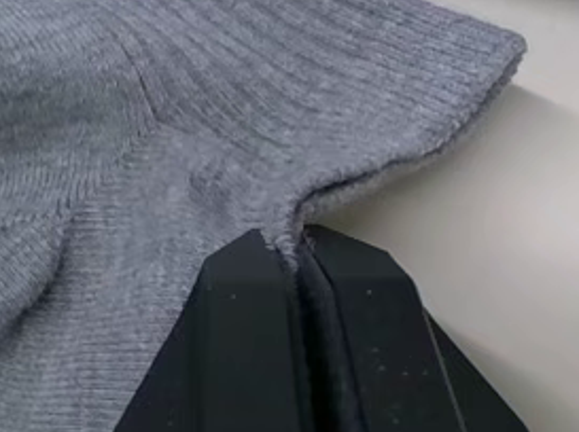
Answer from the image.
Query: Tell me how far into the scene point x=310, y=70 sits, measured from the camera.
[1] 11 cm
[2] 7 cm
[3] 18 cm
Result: 1
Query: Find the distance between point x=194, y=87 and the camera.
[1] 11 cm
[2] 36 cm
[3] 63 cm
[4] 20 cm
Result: 1
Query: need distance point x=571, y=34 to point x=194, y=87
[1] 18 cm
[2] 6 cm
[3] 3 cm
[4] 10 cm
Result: 2
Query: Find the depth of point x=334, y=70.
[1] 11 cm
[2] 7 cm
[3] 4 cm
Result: 1
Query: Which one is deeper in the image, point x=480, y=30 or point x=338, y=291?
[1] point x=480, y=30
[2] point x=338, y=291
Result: 1
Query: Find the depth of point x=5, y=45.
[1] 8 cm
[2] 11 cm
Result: 2
